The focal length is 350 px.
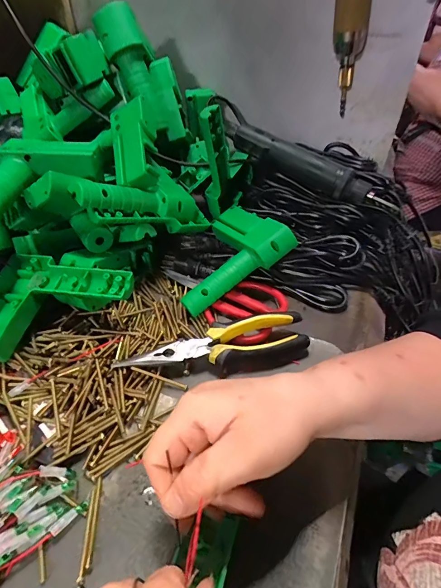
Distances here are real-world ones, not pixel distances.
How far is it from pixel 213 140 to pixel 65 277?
233 millimetres

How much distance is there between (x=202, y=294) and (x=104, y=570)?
0.829 feet

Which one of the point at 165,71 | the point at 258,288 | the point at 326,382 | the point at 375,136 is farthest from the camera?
the point at 375,136

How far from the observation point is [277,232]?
1.330 ft

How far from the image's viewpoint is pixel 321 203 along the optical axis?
1.668 feet

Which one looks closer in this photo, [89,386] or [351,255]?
[89,386]

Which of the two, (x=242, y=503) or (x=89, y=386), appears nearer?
(x=242, y=503)

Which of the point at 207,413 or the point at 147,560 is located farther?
the point at 147,560

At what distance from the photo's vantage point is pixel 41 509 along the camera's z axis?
25.4cm

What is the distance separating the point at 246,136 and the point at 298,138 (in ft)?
0.505

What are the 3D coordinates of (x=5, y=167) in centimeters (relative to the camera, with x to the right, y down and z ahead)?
(-23.1, -13.5, 37.4)

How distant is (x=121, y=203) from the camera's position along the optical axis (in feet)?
1.267

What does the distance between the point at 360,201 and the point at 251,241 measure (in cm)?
18.7

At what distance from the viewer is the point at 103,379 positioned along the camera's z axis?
1.091 feet

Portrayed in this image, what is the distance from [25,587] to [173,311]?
260mm

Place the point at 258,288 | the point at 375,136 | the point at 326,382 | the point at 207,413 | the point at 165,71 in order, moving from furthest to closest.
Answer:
the point at 375,136 → the point at 165,71 → the point at 258,288 → the point at 326,382 → the point at 207,413

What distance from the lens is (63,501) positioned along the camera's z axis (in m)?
0.263

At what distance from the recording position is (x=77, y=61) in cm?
44.0

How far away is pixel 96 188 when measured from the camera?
1.188ft

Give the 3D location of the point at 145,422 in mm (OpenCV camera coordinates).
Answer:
(-66, 113, 307)

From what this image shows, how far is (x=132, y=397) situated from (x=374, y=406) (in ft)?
0.670

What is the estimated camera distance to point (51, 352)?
0.350m

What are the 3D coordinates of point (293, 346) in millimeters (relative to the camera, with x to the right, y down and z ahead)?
(74, 53, 354)
